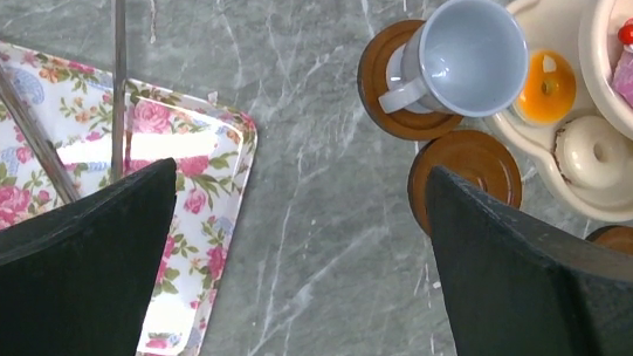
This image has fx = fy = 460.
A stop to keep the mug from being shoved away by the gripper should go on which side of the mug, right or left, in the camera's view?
right
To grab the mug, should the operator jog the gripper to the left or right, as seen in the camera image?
right
